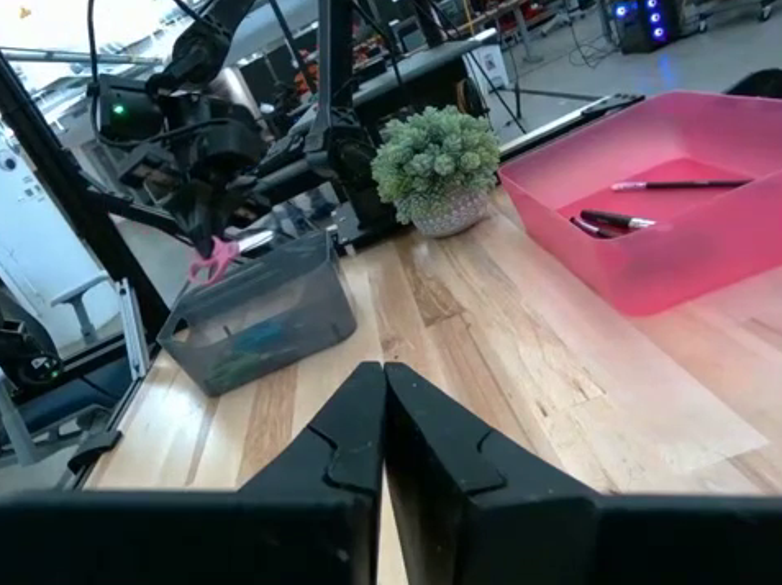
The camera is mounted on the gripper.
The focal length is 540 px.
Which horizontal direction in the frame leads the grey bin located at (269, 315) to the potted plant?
right
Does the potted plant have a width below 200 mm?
yes
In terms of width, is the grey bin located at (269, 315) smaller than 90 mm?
no
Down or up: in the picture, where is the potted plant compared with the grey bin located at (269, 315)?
up
